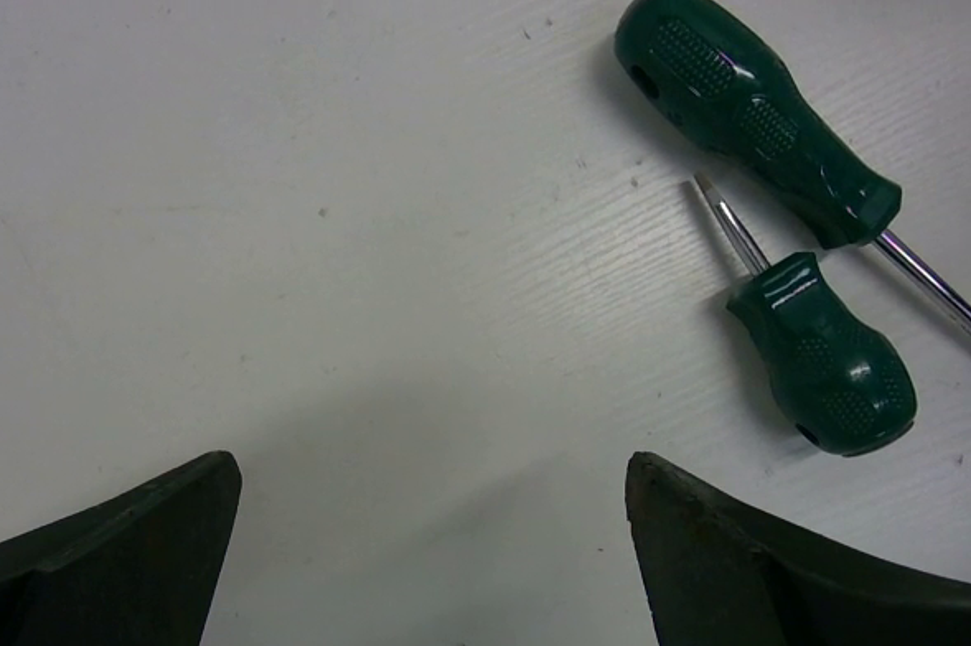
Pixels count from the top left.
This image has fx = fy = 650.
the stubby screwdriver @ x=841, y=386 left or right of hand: right
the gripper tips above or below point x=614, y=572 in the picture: above
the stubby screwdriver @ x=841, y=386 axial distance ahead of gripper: 3.2 centimetres
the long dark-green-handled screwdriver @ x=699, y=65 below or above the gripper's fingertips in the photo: above
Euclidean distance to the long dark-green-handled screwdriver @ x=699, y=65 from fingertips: 13.2 centimetres
